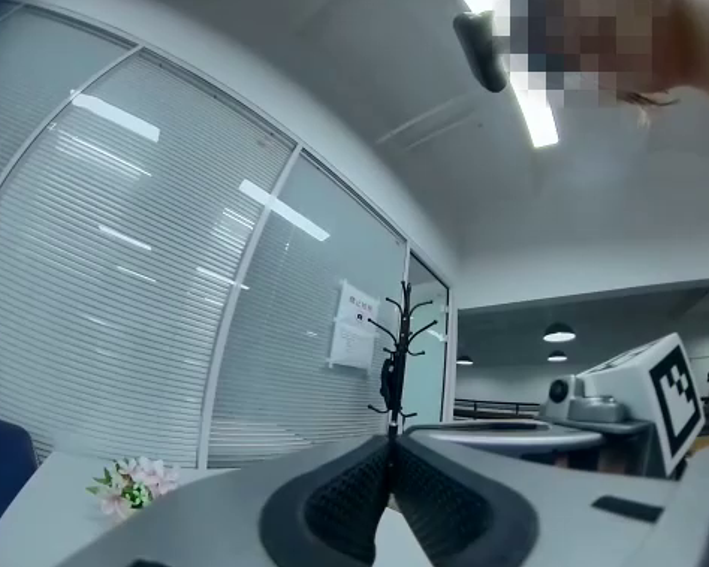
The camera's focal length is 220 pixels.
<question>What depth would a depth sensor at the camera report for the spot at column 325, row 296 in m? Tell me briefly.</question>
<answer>Approximately 1.16 m.</answer>
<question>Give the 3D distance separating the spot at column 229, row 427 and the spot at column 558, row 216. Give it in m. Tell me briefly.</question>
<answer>Around 3.10 m.</answer>
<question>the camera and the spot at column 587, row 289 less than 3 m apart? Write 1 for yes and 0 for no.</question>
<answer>1</answer>
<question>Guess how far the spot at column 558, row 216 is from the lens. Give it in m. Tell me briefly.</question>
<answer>The depth is 1.79 m.</answer>
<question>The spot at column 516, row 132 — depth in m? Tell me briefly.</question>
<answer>That's 1.78 m.</answer>
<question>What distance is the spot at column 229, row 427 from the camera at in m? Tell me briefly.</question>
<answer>It's about 0.71 m away.</answer>
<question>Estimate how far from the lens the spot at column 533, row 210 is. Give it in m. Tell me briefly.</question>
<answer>The depth is 2.06 m.</answer>
